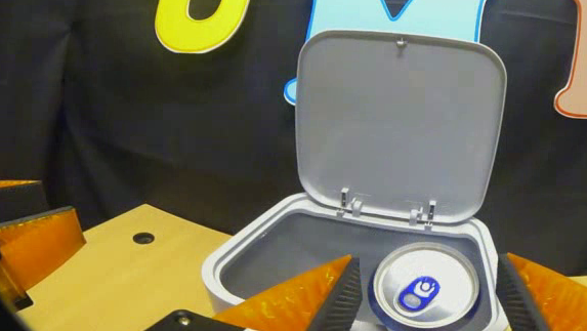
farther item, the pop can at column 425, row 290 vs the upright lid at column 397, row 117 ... upright lid
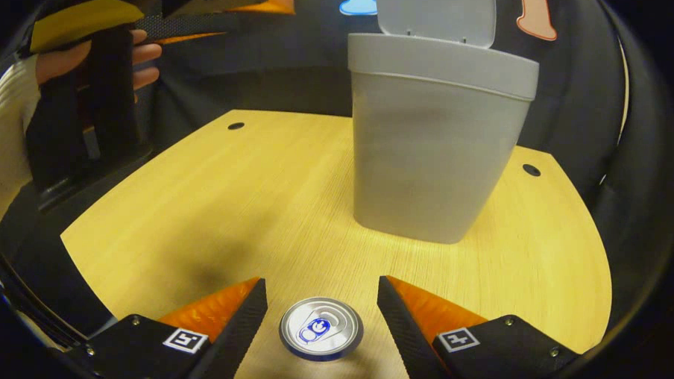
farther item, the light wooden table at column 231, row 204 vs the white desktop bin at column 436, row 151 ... light wooden table
